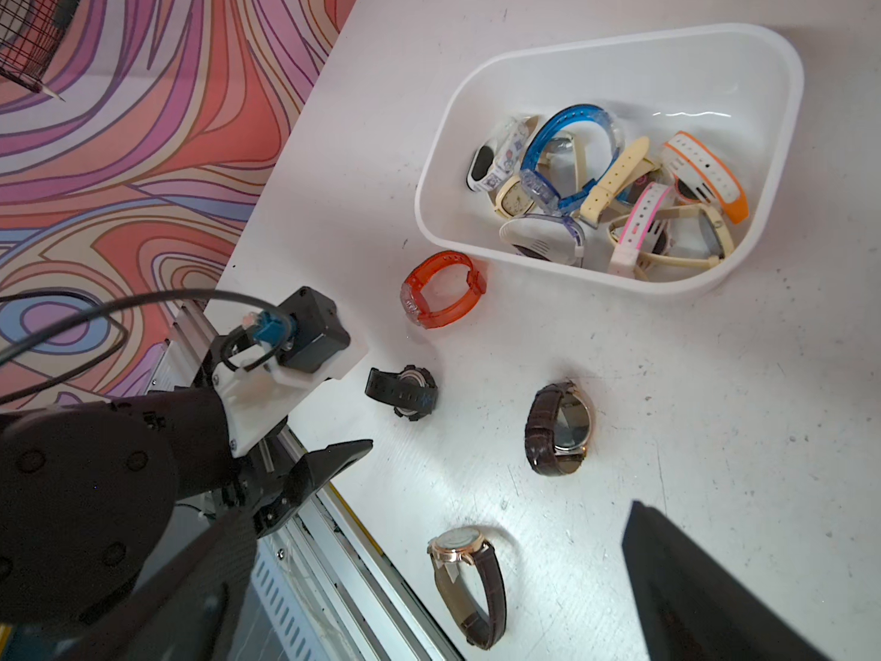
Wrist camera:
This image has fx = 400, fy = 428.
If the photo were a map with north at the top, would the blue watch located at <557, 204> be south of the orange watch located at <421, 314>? No.
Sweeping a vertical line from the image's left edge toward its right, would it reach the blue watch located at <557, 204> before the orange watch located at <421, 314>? No.
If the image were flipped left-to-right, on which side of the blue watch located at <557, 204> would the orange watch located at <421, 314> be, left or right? Right.
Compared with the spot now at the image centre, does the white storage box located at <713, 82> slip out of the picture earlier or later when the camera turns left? Earlier.
